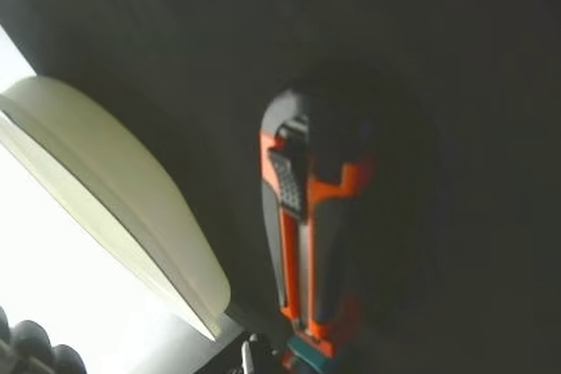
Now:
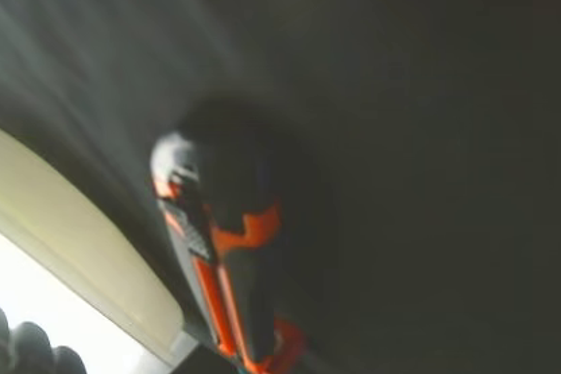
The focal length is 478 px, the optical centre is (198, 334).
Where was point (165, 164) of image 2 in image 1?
[277, 116]
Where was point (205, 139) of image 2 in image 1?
[321, 93]
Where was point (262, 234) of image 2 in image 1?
[357, 184]
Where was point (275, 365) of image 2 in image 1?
[334, 332]
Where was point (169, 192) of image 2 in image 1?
[274, 144]
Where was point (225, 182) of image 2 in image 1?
[333, 134]
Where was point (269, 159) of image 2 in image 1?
[374, 116]
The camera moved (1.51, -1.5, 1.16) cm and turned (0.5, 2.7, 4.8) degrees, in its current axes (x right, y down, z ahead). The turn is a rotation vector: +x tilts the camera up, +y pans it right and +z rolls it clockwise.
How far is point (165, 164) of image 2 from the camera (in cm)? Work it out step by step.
In image 1: (277, 116)
Lens distortion: too large to triangulate
Depth ≈ 9.4 cm
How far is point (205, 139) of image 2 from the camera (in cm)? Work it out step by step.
In image 1: (321, 93)
Lens distortion: too large to triangulate
Depth ≈ 8.4 cm
